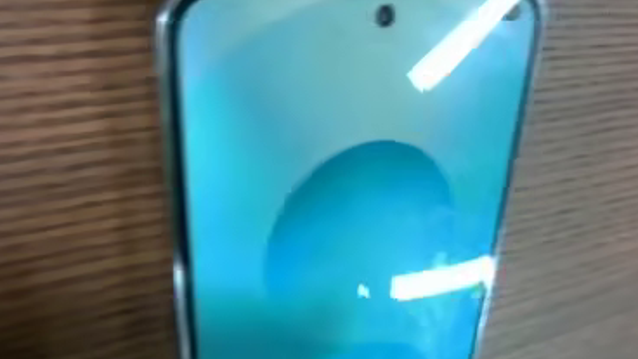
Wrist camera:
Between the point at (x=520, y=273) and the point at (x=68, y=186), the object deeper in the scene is the point at (x=520, y=273).
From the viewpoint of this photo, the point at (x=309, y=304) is 10.7 cm away.
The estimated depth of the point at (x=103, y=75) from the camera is 8.4 cm.
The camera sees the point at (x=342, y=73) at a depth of 9.4 cm.
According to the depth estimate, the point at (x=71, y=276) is 9.1 cm from the camera.
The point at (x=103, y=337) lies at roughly 9.7 cm from the camera.
